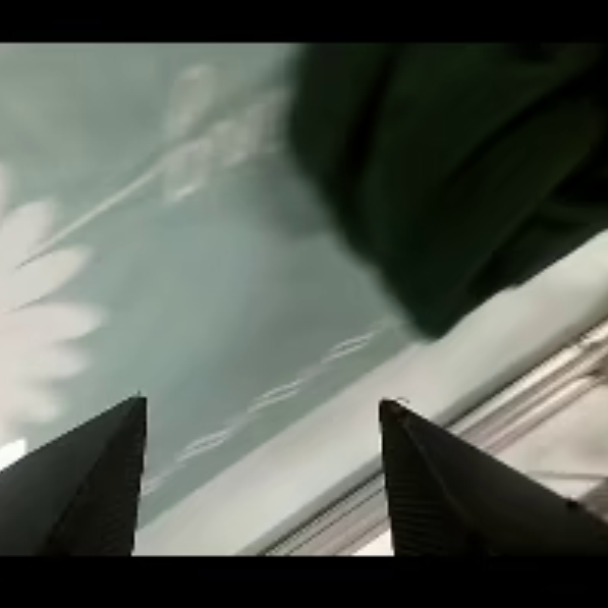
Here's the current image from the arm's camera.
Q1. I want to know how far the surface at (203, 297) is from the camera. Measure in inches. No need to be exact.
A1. 11 in, roughly.

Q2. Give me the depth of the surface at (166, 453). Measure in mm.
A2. Its depth is about 305 mm.

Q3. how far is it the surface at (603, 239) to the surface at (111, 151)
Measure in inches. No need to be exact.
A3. 9 in or so.

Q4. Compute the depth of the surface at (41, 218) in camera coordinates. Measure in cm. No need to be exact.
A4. 24 cm from the camera.

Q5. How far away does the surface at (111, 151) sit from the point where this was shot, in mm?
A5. Estimated at 243 mm.

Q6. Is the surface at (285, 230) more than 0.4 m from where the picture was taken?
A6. no

